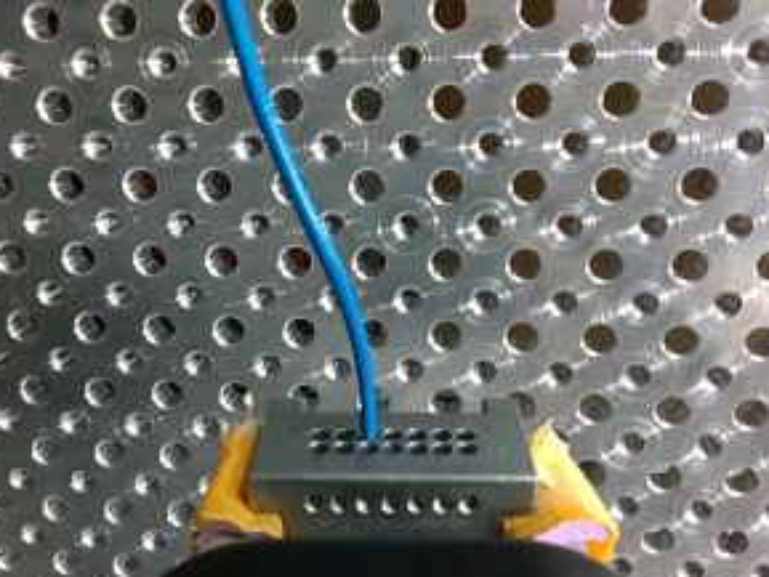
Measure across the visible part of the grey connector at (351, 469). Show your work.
Actual span ≈ 4.3 cm
Endpoints: (251, 469), (533, 469)
Span in pixels = 533 - 251 = 282 px
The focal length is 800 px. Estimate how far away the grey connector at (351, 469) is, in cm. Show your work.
Depth = focal length × actual span / span in pixels = 800 × 4.3 / 282 = 12.2 cm
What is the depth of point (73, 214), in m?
0.22
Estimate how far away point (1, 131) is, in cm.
21.0
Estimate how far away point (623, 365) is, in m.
0.21
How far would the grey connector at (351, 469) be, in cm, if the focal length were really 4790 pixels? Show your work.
Depth = focal length × actual span / span in pixels = 4790 × 4.3 / 282 = 73.0 cm
